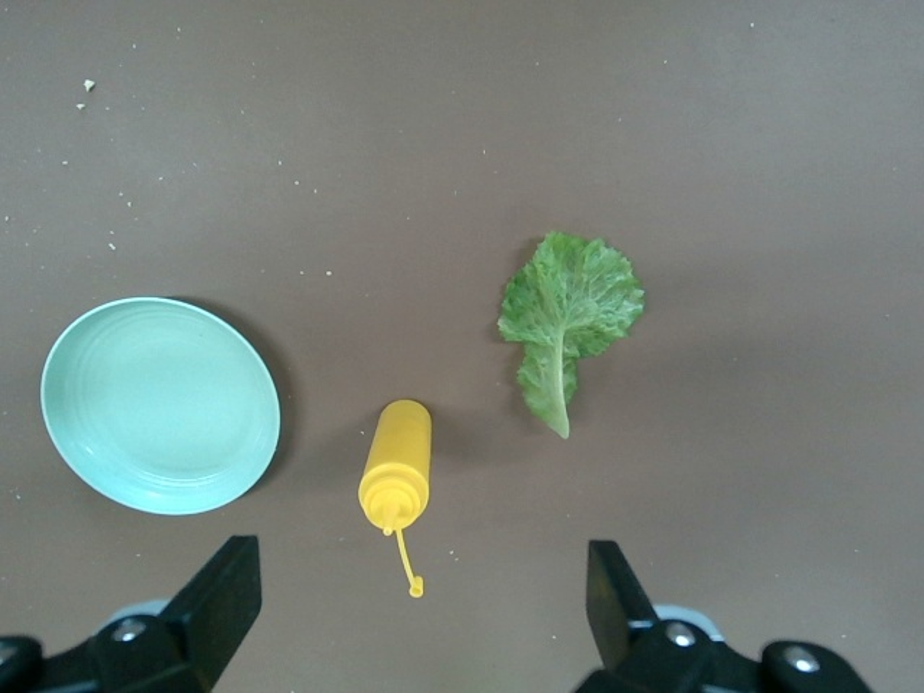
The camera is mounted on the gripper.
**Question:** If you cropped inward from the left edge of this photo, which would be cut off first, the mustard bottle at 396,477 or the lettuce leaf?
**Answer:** the mustard bottle

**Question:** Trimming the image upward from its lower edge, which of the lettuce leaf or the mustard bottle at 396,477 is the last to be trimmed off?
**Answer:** the lettuce leaf

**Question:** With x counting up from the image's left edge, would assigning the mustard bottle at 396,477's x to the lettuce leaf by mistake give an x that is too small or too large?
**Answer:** too small

